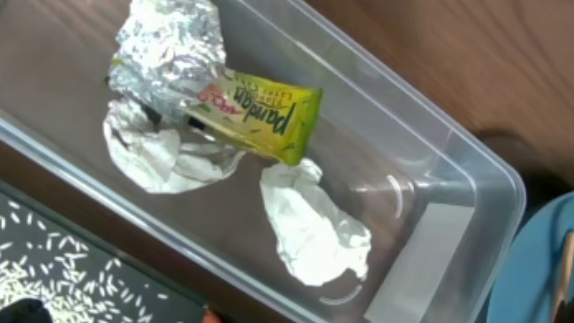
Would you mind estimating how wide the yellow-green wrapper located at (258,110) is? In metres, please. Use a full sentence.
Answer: From the image, the width of the yellow-green wrapper located at (258,110) is estimated at 0.069 metres.
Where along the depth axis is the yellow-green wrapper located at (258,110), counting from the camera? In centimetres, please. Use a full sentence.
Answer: In this image, the depth of the yellow-green wrapper located at (258,110) is roughly 32.2 centimetres.
